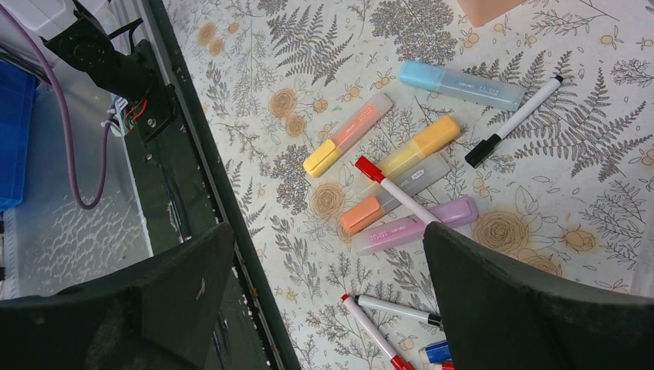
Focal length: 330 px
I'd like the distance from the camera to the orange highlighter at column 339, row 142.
About 36.0 cm.
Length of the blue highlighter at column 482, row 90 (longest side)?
close to 11.6 cm
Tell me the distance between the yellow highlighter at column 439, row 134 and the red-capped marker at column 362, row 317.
It comes to 18.7 cm.
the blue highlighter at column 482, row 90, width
Roughly 2.4 cm.
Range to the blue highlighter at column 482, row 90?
It's roughly 30.4 cm from the lens.
